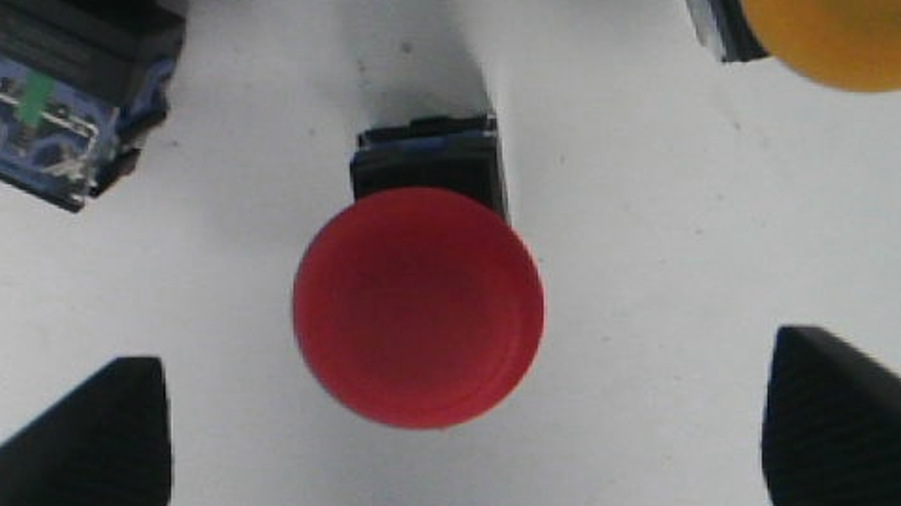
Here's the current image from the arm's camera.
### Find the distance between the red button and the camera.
around 136 millimetres

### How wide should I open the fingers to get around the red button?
around 38 millimetres

